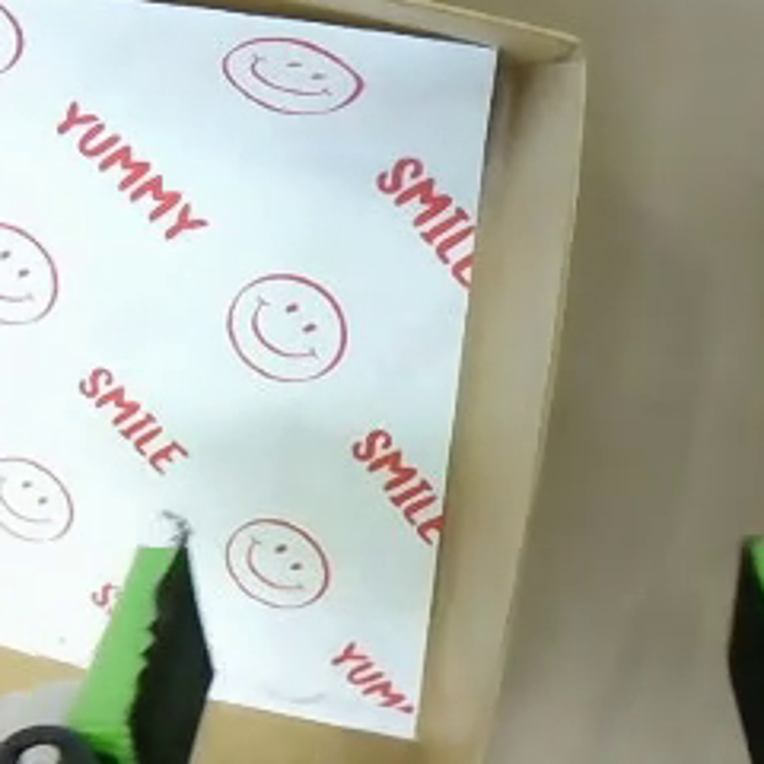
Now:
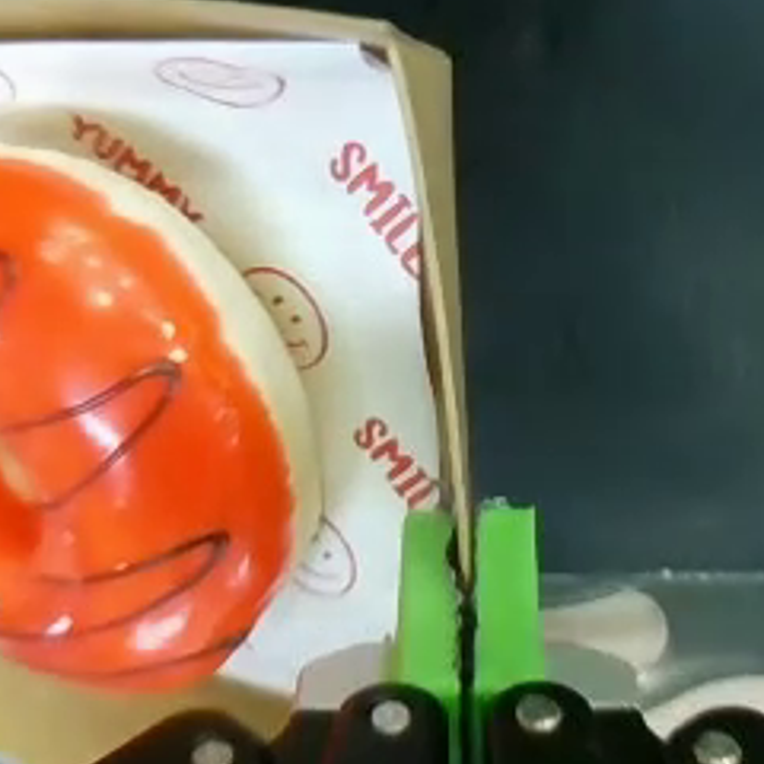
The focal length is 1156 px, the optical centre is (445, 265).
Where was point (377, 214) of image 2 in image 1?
moved
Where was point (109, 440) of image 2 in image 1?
out of view
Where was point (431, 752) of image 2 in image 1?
on the gripper
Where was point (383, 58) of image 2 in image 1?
moved
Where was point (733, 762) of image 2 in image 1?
on the gripper
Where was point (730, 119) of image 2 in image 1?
out of view
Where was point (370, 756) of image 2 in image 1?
on the gripper
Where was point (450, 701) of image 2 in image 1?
on the gripper
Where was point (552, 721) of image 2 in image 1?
on the gripper
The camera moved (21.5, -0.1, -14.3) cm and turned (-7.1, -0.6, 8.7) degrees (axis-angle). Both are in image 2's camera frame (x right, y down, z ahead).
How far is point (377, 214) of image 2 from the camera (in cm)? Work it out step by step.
Match in image 1: it moved, so can't triangulate
Estimated depth ≈ 14.6 cm
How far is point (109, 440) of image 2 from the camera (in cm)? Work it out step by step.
Match in image 1: out of view, so can't triangulate
Estimated depth ≈ 14.8 cm
